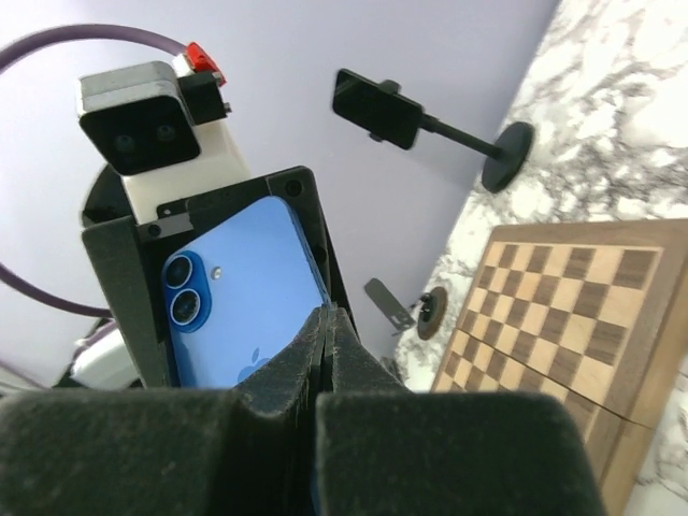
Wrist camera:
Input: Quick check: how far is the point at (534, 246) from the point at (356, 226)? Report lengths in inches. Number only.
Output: 15.6
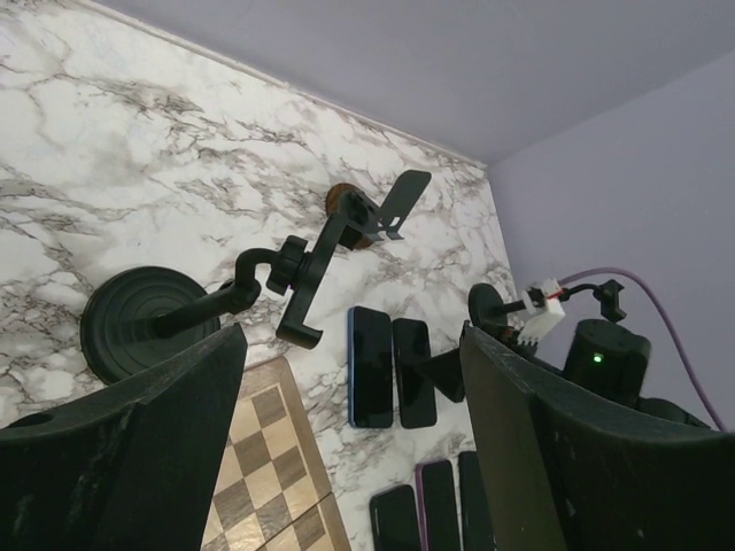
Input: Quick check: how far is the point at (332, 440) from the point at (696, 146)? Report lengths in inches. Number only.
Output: 30.4
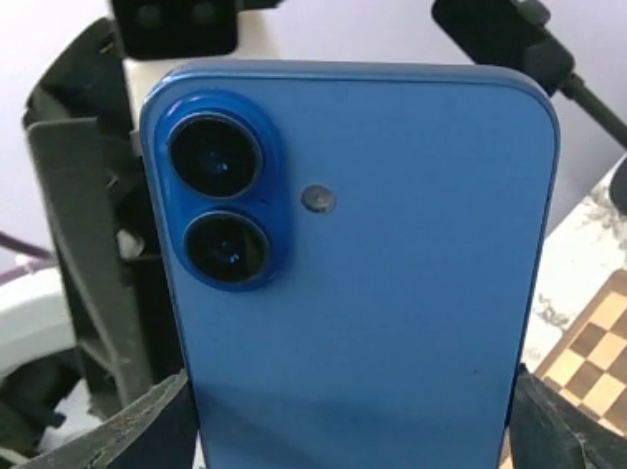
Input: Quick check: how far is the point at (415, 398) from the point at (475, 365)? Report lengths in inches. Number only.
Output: 0.6
